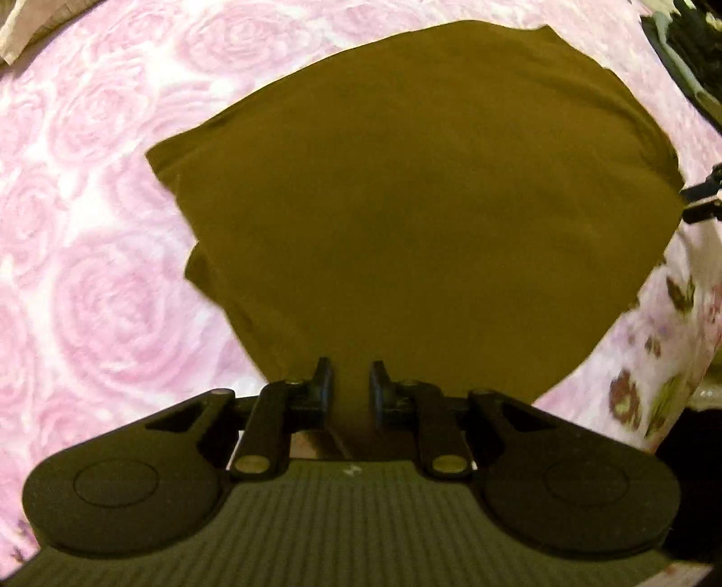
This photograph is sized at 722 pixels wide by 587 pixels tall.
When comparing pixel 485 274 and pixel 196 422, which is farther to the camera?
pixel 485 274

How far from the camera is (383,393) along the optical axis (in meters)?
0.11

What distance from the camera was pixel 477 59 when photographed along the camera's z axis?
0.774 feet

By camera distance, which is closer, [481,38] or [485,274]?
[485,274]

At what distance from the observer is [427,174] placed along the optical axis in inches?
8.12

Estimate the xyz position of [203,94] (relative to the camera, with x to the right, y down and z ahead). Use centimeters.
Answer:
(-11.9, -15.4, 21.4)

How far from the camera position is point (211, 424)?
0.07 meters

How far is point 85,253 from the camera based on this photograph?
184mm

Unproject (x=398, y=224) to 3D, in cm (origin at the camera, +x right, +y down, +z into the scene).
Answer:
(2.5, -4.0, 20.0)

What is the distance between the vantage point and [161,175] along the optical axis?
19.6 cm

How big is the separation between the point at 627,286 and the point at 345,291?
0.735 ft

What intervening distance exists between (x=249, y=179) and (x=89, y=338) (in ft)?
0.50

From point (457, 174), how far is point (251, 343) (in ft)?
0.54

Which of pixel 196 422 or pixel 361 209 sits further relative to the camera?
pixel 361 209

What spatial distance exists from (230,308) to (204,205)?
0.07 metres

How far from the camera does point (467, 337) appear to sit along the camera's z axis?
193 millimetres

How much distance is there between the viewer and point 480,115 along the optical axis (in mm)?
222

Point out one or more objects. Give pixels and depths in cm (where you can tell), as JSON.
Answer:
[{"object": "pink rose-patterned blanket", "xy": [104, 253], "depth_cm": 18.6}, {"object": "folded olive-brown garment", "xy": [420, 217], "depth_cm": 20.1}, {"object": "flower-printed cloth", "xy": [664, 361]}]
